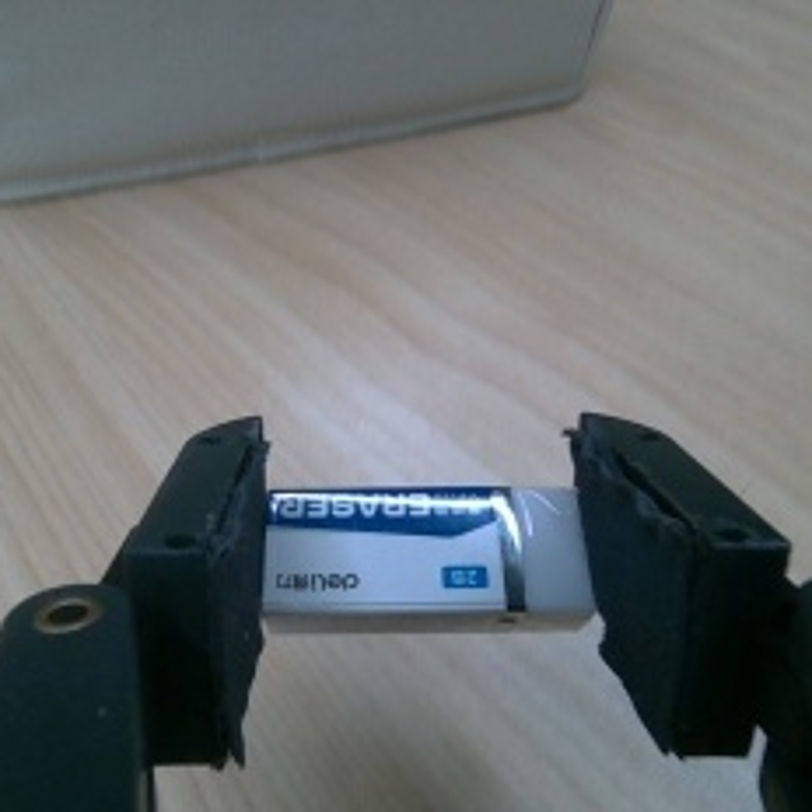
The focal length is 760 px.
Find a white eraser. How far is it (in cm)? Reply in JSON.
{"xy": [414, 565], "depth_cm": 9.5}
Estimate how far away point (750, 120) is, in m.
0.245
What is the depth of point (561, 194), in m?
0.223
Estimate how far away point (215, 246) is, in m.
0.209
